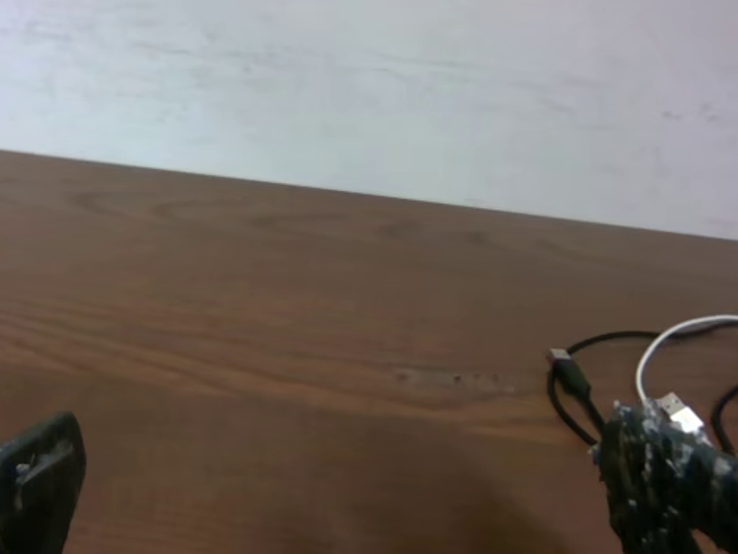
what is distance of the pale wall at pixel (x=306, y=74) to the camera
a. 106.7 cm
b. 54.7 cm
b
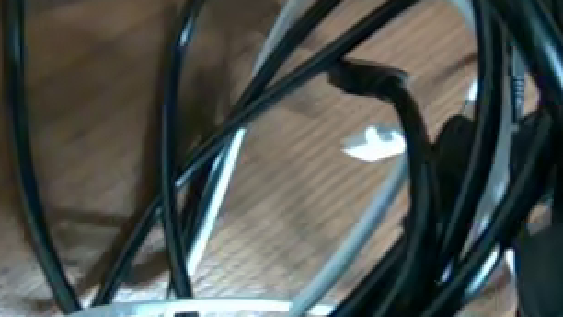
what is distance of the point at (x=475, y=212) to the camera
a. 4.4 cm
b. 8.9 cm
b
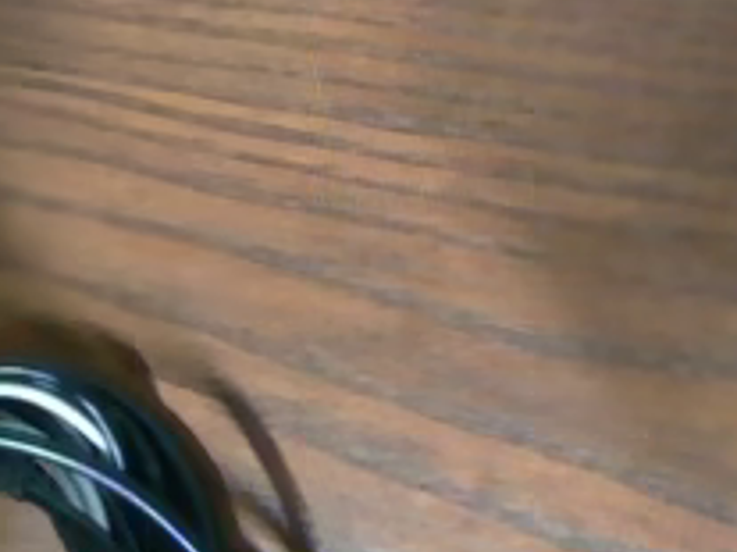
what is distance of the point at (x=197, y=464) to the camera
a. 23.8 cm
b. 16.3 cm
a
